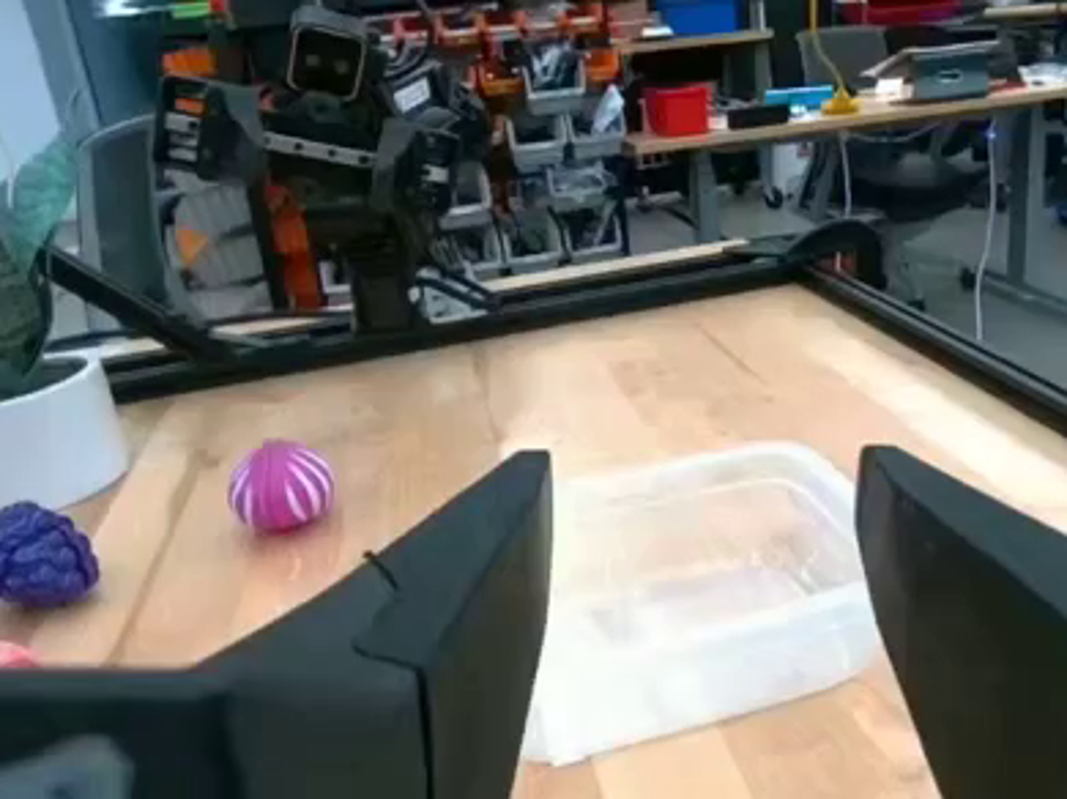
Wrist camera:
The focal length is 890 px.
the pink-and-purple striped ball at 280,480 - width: 5.3 cm.
